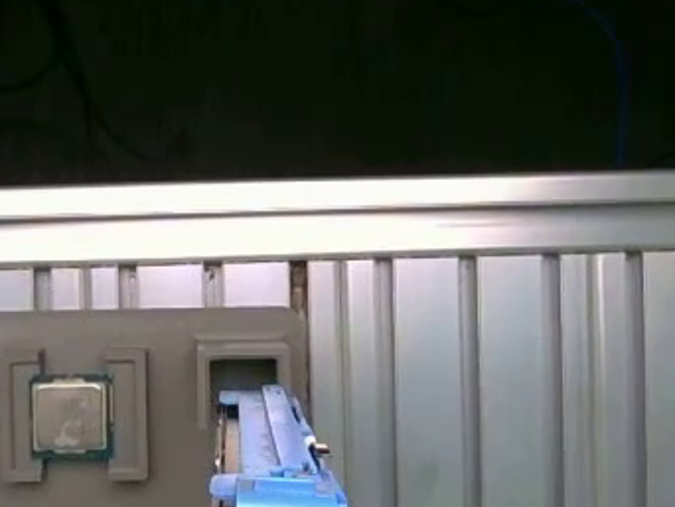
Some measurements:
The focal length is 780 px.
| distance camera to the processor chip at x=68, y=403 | 34.3 centimeters |
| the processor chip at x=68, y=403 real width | 3.4 centimeters |
